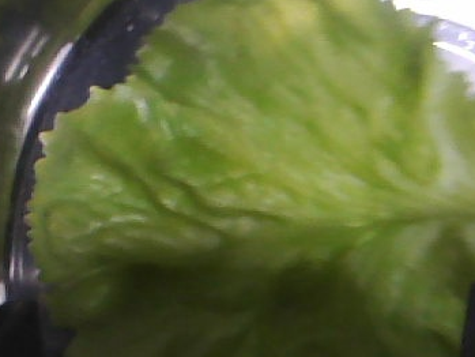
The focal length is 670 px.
Work out how far left or right the lettuce leaf at x=278, y=263 is from the claw. Answer in mm. Write numbers in words. -> Right by six millimetres
